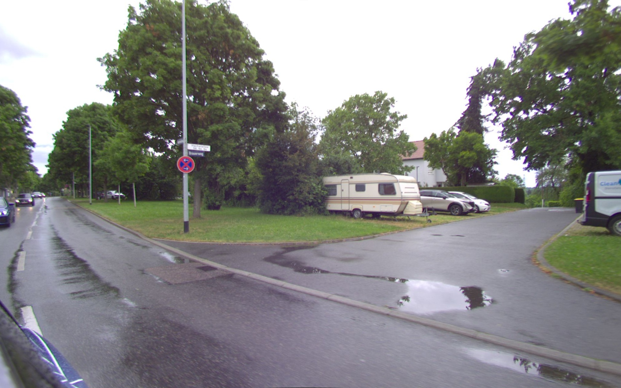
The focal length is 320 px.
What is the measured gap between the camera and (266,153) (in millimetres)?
19744

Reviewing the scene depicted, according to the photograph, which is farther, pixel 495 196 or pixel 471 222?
pixel 495 196

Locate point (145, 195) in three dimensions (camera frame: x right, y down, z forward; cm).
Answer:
(-2410, 35, 4849)

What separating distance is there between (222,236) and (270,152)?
882 cm

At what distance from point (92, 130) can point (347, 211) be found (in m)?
34.0

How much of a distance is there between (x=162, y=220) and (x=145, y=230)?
11.3 ft

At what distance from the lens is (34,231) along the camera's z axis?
14.1 meters

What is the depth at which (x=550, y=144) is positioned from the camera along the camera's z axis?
29.1 meters

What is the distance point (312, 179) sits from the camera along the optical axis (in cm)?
1918

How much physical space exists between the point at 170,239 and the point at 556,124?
4015 centimetres

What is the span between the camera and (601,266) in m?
5.67

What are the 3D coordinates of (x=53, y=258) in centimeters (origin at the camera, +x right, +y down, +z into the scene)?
(-627, 160, 802)

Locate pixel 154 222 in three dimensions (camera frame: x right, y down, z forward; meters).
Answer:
(-7.35, 1.40, 15.71)

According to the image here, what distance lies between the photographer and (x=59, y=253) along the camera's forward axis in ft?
28.7

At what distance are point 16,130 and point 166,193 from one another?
2151cm

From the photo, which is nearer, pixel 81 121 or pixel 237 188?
pixel 237 188

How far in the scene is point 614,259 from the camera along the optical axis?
6.20 meters

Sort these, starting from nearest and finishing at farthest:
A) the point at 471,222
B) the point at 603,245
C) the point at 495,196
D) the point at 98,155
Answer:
the point at 603,245 < the point at 471,222 < the point at 495,196 < the point at 98,155

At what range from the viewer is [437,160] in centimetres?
3615

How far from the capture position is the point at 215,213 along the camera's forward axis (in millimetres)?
21793

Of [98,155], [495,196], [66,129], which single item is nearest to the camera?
[495,196]

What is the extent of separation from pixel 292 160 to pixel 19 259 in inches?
547

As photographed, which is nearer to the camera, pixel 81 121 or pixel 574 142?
pixel 574 142
